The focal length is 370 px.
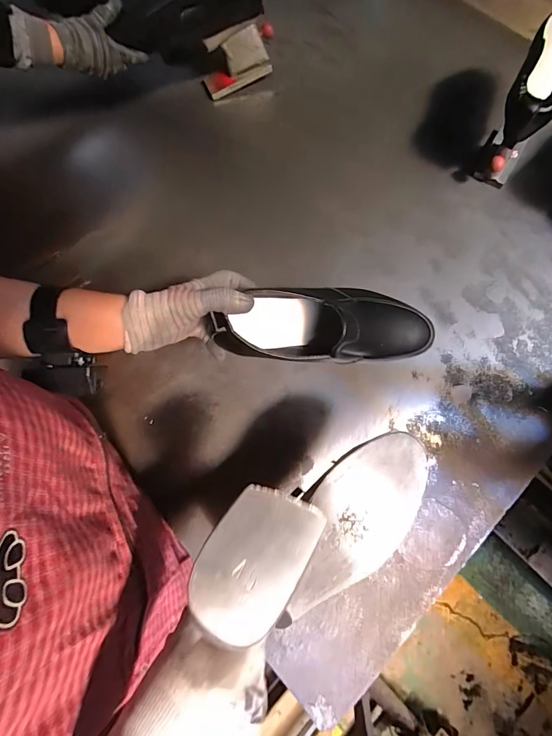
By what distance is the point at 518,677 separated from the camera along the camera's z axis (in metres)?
1.079

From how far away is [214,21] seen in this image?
616mm

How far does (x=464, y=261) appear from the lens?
23.76 inches

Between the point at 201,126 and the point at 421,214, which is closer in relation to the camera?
the point at 421,214

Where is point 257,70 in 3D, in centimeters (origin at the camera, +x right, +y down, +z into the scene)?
(-3.3, -60.1, 68.8)

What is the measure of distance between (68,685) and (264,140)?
860mm

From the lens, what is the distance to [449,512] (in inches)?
20.86

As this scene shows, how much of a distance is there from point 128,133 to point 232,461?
2.512ft

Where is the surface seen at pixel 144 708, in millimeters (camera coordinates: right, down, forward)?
(-78, 209, 271)

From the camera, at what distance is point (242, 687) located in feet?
0.892

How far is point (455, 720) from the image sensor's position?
3.554ft

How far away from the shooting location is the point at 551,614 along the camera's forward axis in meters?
1.093

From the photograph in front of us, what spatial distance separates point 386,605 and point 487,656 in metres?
0.893

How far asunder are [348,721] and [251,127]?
1.531 meters

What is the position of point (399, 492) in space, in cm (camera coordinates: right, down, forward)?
(12.6, 11.9, 37.1)

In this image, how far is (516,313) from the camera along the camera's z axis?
0.579 meters

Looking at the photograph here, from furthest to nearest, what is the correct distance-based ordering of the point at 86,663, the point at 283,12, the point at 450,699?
1. the point at 450,699
2. the point at 283,12
3. the point at 86,663

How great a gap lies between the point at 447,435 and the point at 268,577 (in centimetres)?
39.1

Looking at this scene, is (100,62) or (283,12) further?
(283,12)

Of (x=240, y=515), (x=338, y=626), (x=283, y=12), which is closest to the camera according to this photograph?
(x=240, y=515)

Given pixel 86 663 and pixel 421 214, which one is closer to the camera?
pixel 86 663

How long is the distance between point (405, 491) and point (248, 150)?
767 millimetres

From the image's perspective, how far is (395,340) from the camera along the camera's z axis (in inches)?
18.06
